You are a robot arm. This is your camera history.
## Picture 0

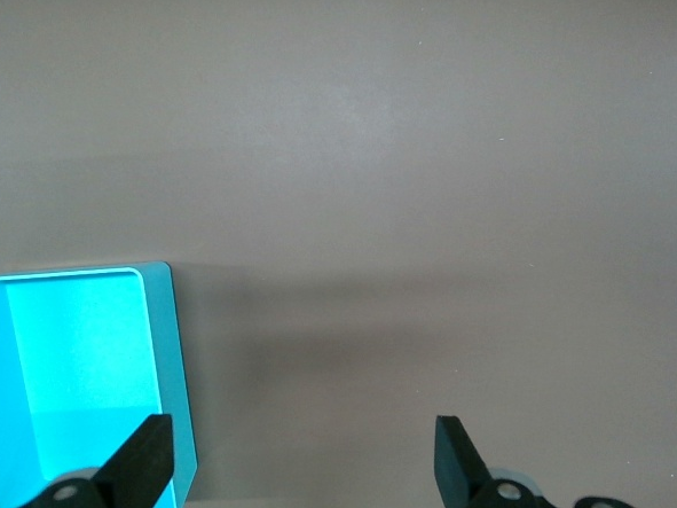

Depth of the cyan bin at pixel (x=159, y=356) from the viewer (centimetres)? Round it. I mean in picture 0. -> 51
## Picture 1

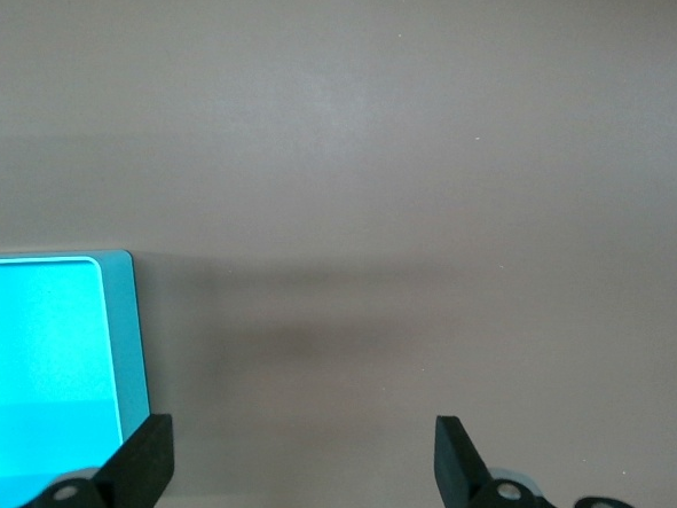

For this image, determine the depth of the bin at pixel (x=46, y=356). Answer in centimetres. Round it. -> 56
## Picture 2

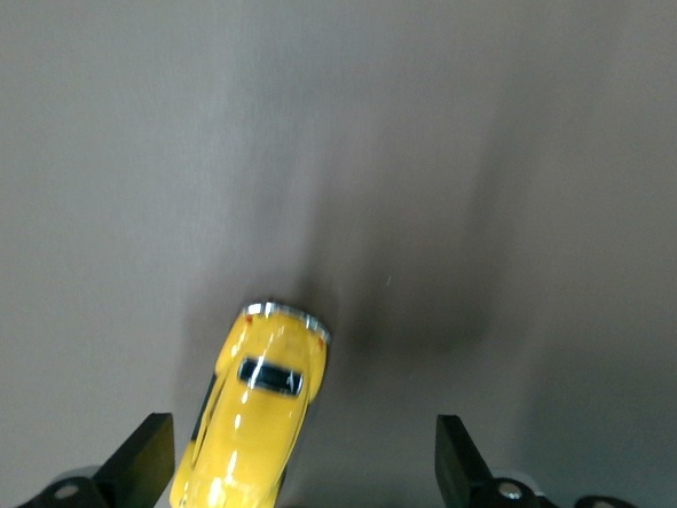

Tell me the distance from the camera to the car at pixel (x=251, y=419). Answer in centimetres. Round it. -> 17
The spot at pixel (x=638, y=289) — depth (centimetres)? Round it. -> 21
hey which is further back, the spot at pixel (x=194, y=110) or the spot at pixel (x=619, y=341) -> spot at pixel (x=619, y=341)
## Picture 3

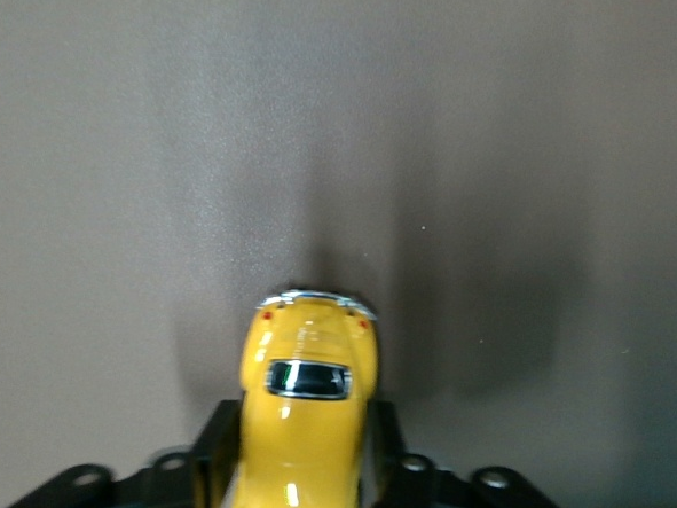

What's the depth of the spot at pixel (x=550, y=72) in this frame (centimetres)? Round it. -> 15
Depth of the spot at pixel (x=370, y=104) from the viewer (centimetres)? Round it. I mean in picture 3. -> 15
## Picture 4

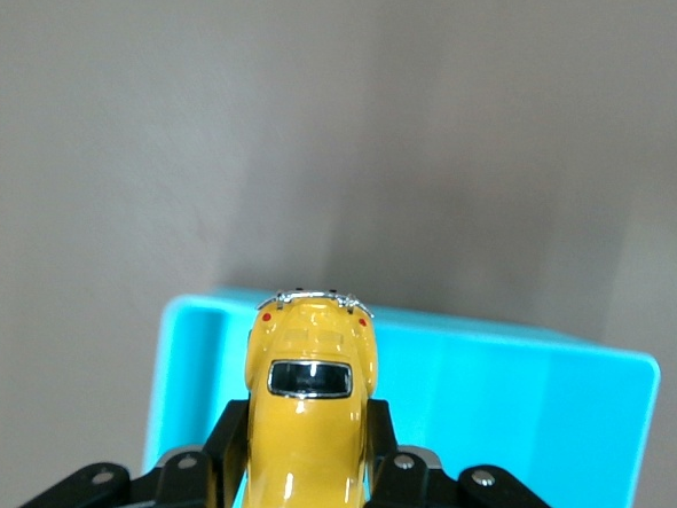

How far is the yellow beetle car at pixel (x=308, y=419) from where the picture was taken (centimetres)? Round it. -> 14
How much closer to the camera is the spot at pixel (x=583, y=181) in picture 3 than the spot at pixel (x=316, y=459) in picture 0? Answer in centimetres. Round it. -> 46
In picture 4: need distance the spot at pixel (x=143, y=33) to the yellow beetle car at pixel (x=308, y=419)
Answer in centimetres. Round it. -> 31
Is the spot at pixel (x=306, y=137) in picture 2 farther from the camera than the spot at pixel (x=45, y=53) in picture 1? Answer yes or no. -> No.
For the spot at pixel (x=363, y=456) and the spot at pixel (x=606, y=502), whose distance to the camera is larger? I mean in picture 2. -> spot at pixel (x=363, y=456)
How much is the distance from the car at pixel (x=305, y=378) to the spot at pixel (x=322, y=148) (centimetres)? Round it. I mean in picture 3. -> 8
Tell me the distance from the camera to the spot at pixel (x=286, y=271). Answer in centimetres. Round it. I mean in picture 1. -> 56
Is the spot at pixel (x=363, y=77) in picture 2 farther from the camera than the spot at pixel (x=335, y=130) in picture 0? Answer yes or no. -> No.
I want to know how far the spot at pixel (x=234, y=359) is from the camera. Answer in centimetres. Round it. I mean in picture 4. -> 35
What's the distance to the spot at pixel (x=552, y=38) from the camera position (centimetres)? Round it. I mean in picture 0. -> 53
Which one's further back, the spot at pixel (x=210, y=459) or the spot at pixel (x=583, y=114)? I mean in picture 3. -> spot at pixel (x=583, y=114)
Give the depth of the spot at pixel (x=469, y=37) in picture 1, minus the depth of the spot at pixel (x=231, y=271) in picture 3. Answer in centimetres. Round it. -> 37
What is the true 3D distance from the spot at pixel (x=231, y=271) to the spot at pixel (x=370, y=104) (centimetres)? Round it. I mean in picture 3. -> 7
